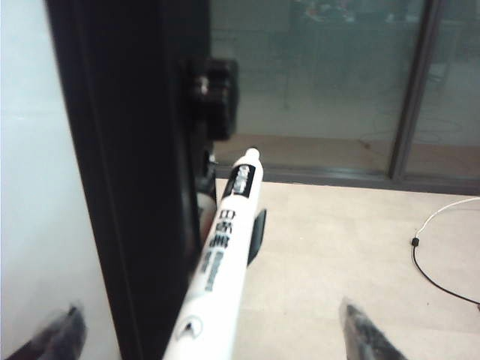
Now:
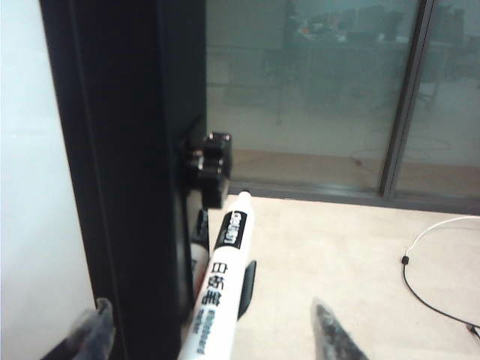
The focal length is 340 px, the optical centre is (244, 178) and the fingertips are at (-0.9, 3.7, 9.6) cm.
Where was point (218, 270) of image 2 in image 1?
[226, 216]
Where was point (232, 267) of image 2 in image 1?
[241, 214]
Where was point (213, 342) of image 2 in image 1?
[221, 281]
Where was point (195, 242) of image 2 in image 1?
[201, 192]
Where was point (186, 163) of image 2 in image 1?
[188, 90]
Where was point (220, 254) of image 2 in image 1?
[228, 202]
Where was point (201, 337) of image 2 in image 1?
[209, 276]
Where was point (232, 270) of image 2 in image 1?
[240, 217]
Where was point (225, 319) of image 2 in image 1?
[234, 262]
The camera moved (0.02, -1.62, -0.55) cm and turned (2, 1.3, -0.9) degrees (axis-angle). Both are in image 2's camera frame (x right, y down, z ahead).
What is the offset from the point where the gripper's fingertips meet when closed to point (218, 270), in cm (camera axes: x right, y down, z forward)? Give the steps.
In image 1: (226, 216)
Lens distortion: small
Without the rotation = (226, 216) rotated by (-2, -1.3, 0.9) degrees = (217, 228)
Parallax in y = 228 - 270 = -42 px
Pixels from centre = 228 - 178 = 50 px
Depth = (focal length * move down - pixels from centre * move ahead) / parallax = (340 * (-1.62) - 50 * (-0.55)) / (-42) = (-550.8 - (-27.5)) / (-42) = -523.3 / (-42) = 12.5 cm
Right of the camera = (x - centre x) * depth / focal length = (218 - 244) * 12.5 / 340 = -1.0 cm
Down from the camera = (y - centre y) * depth / focal length = (270 - 178) * 12.5 / 340 = 3.4 cm
From the fingertips = (right, down, depth) - fingertips = (-1.0, 3.4, 12.5) - (-0.9, 3.7, 9.6) = (-0.1, -0.3, 2.9) cm
If I closed now, would that point be between the fingertips? no
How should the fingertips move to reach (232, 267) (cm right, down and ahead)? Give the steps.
In image 1: (241, 214)
Lens distortion: small
Without the rotation = (241, 214) rotated by (-2, -1.3, 0.9) degrees = (233, 226)
Parallax in y = 226 - 267 = -41 px
Pixels from centre = 226 - 178 = 48 px
Depth = (focal length * move down - pixels from centre * move ahead) / parallax = (340 * (-1.62) - 48 * (-0.55)) / (-41) = (-550.8 - (-26.4)) / (-41) = -524.4 / (-41) = 12.8 cm
Right of the camera = (x - centre x) * depth / focal length = (232 - 244) * 12.8 / 340 = -0.5 cm
Down from the camera = (y - centre y) * depth / focal length = (267 - 178) * 12.8 / 340 = 3.4 cm
From the fingertips = (right, down, depth) - fingertips = (-0.5, 3.4, 12.8) - (-0.9, 3.7, 9.6) = (0.4, -0.3, 3.2) cm
If I closed now, would that point be between the fingertips? no
